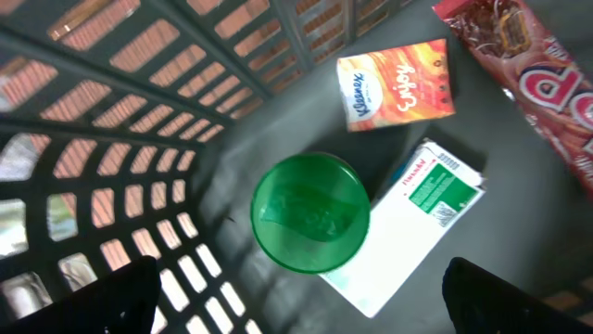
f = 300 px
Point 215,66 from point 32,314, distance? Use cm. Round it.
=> Approximately 12cm.
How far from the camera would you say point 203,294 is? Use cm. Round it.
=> Approximately 21cm.
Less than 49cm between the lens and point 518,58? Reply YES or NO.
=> YES.
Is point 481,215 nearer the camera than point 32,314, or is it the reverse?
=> Point 32,314.
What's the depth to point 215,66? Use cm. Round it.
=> Approximately 15cm.
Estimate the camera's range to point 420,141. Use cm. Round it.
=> Approximately 23cm.
